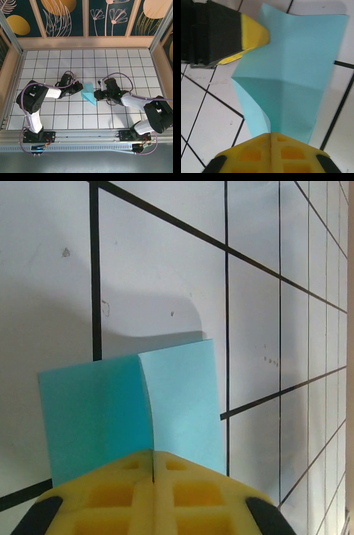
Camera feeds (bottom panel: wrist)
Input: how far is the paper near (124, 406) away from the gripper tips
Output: About 2.5 centimetres
